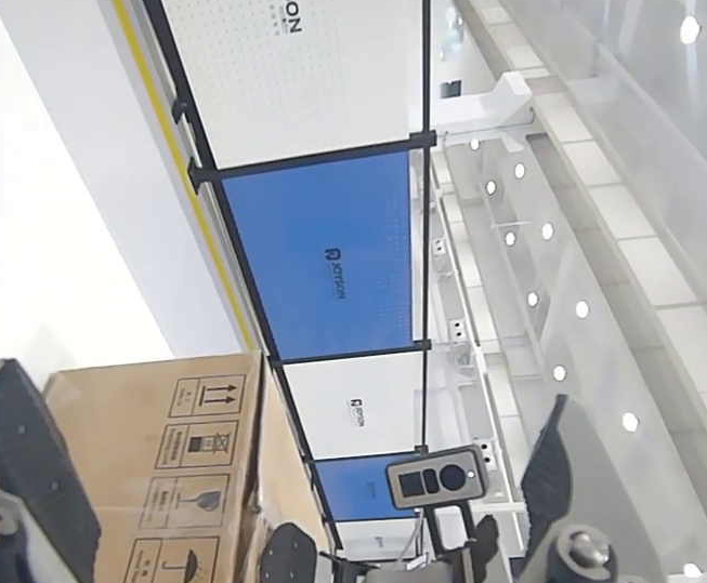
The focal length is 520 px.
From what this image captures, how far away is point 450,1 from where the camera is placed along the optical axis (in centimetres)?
855.9

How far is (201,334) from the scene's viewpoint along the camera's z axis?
8.106ft

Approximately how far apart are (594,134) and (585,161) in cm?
41.3

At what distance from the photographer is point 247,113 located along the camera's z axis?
7.900ft

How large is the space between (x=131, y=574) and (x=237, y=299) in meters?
2.90

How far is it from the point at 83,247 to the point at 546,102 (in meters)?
7.77

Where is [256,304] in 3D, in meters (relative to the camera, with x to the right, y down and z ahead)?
(-0.589, 0.077, 3.151)

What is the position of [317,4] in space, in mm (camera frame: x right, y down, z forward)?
(-146, -1100, 2152)

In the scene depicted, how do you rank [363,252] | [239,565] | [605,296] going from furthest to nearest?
[605,296] → [363,252] → [239,565]

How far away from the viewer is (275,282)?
3.07m

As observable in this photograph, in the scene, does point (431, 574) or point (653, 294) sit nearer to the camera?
point (431, 574)

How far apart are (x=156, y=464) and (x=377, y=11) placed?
2252 millimetres

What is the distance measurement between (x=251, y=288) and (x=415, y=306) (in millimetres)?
1004

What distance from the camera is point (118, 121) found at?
6.213 ft

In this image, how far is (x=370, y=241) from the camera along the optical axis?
292.3 centimetres

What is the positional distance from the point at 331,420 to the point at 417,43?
2.66 m

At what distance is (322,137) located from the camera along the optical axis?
251.2 centimetres

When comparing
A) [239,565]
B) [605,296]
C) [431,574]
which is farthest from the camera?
[605,296]

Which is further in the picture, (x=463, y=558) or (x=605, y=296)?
(x=605, y=296)

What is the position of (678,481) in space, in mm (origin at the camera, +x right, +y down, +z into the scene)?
(3277, 1917, 5264)

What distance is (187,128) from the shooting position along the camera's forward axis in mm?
2483

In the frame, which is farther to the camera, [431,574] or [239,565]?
[431,574]

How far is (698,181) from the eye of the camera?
18.566ft
